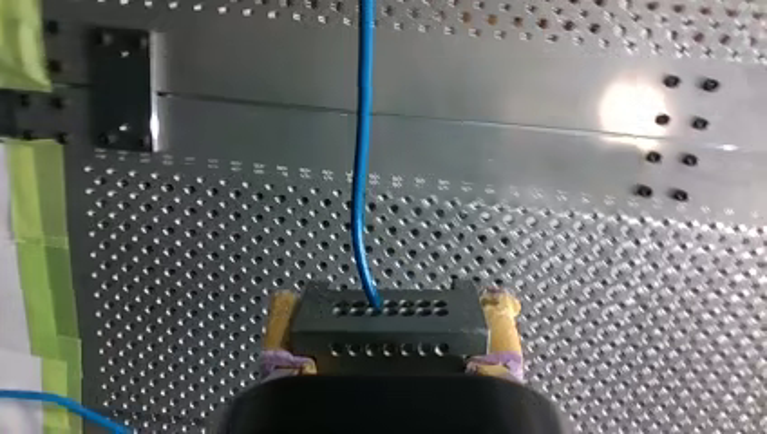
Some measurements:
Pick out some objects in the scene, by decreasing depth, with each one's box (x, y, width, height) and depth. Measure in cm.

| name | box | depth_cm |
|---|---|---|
| white paper sheet | [0, 349, 43, 85] | 54.6 |
| white paper sheet | [0, 145, 31, 209] | 52.8 |
| green tape | [5, 141, 76, 291] | 48.2 |
| green tape | [0, 0, 51, 92] | 44.8 |
| black metal bracket | [87, 27, 65, 125] | 44.4 |

